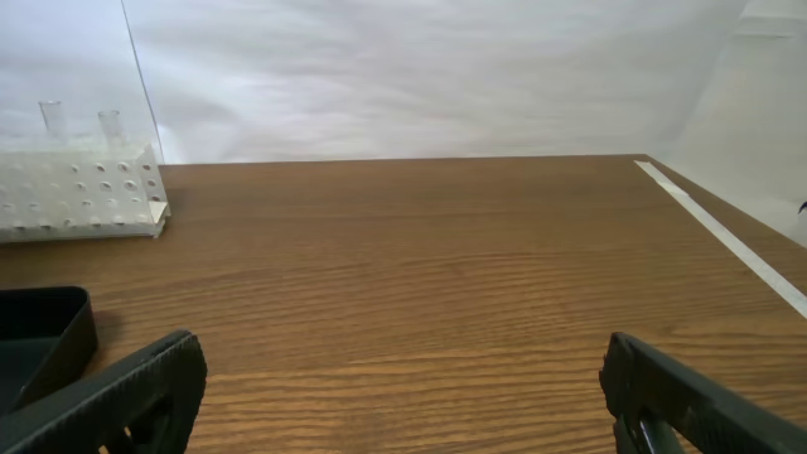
**The rack @ <77, 196>, relative to the gripper: left side or right side?**
Left

**How far must you still advance to be level with the rack @ <77, 196>?**
Approx. 10.2 in

